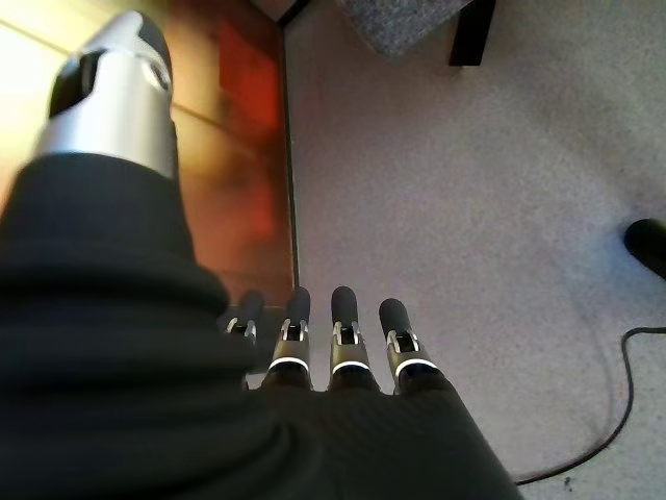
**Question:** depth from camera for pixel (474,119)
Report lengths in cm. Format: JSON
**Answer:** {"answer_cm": 71.3}

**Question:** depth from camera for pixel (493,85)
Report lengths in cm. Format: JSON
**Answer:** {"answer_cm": 70.1}

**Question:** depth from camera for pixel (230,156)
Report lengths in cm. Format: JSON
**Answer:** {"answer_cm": 95.0}

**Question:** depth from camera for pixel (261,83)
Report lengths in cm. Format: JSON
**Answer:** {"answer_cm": 114.3}

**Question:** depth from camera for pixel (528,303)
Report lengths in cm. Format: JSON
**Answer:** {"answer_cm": 58.2}

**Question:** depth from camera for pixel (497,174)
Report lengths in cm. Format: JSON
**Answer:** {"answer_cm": 65.8}

